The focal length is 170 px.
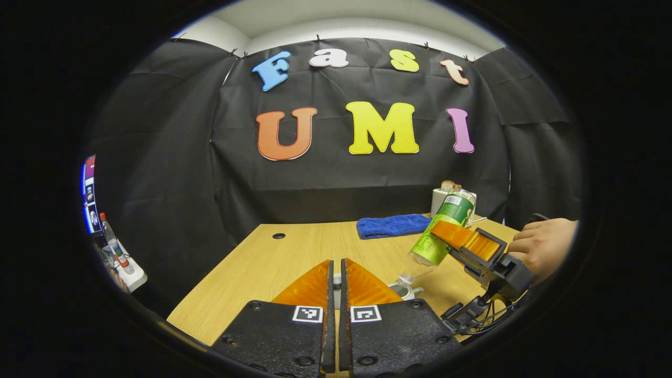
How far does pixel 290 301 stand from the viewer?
0.076 metres

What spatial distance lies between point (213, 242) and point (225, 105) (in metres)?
0.794

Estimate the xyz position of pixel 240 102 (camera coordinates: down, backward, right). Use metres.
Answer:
(-0.533, -0.654, -0.488)

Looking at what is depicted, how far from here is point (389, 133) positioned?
681 mm

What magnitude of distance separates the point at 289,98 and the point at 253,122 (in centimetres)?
22.1

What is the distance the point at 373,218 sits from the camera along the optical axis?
0.668 m

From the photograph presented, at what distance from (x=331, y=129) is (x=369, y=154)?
20.9cm

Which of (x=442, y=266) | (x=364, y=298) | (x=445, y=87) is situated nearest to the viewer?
(x=364, y=298)

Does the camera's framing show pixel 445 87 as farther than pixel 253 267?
Yes

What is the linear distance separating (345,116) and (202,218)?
2.730ft

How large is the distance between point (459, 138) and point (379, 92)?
48.4cm

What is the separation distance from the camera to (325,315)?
65 millimetres

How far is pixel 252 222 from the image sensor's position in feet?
2.429

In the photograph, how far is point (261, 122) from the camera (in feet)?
2.253

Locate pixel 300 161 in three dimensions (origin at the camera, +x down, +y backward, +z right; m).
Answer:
(-0.150, -0.702, -0.144)

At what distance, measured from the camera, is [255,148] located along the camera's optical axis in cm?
69.3

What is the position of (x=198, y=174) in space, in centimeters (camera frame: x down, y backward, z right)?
(-9.2, -56.5, -60.6)

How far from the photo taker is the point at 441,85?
628 millimetres

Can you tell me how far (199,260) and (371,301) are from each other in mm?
805

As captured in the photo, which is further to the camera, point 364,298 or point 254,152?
point 254,152

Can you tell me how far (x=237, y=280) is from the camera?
0.307m

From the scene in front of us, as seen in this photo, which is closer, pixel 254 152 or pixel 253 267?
pixel 253 267

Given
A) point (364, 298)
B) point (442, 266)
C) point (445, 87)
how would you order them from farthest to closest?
point (445, 87)
point (442, 266)
point (364, 298)
